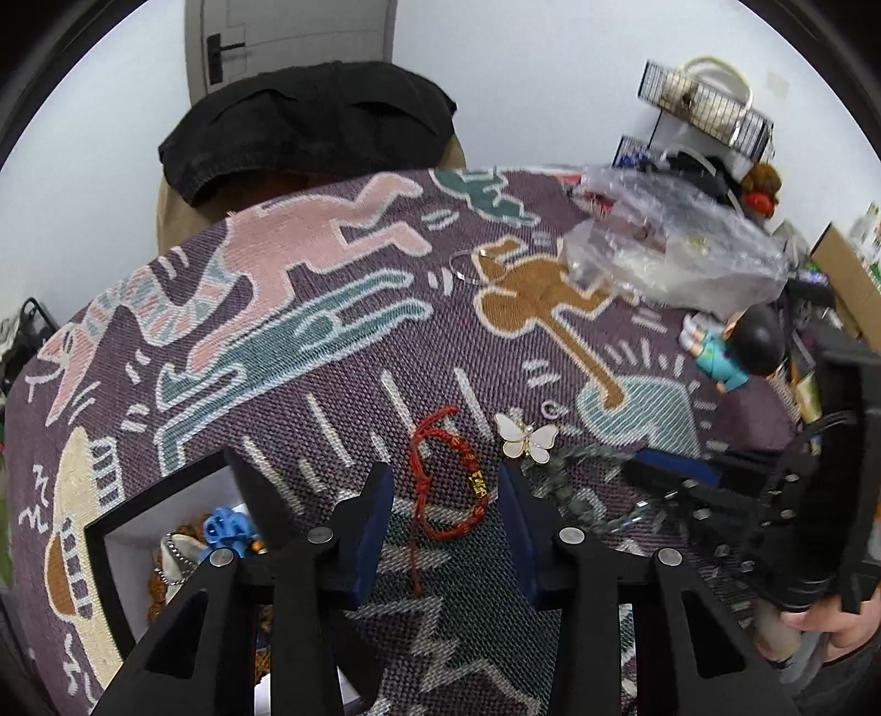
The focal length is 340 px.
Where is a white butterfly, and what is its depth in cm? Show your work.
Pixel: (521, 438)
Endpoints: (499, 434), (553, 445)
Size in the image = √((553 - 499)² + (445 - 434)²) = 55 px
True size ≈ 3.3 cm
Distance from the camera = focal length · true size / size in the image = 340 · 3.3 / 55 = 20.4 cm
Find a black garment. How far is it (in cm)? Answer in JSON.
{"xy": [344, 120], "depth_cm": 37.5}
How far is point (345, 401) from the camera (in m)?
0.199
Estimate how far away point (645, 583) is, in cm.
5.8
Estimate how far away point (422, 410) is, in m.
0.202
